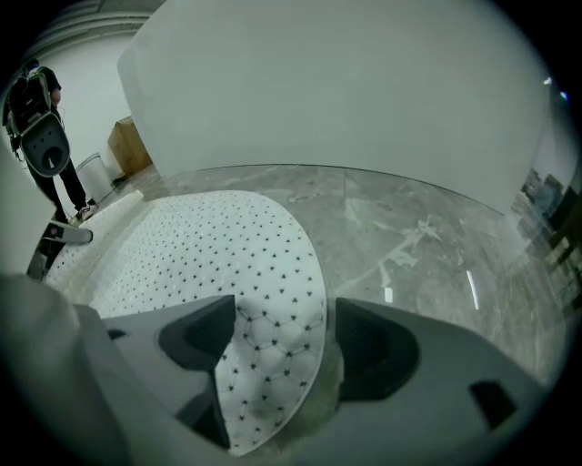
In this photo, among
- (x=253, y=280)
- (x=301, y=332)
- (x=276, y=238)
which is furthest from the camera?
(x=276, y=238)

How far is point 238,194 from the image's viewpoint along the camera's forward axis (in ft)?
0.745

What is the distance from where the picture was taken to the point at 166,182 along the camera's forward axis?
14.70 inches

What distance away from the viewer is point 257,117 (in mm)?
241

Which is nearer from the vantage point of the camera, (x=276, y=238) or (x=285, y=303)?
(x=285, y=303)

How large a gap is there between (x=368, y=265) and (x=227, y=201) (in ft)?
0.715

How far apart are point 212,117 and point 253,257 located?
35.9cm

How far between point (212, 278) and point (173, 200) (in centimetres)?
24.9

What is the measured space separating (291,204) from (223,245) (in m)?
0.108

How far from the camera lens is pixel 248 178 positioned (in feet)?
0.902

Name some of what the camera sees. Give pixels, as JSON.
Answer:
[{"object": "person", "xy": [55, 96]}]

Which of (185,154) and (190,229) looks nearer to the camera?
(190,229)

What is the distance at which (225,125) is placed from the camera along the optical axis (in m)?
0.266

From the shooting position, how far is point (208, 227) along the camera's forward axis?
0.577 ft

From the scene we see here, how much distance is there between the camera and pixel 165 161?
0.394 m

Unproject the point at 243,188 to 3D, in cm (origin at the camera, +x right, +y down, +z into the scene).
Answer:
(-7.9, -8.3, 24.7)

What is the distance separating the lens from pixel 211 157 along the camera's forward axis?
0.341 m

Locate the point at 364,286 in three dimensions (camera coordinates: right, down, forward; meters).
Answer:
(0.069, 0.047, 0.106)
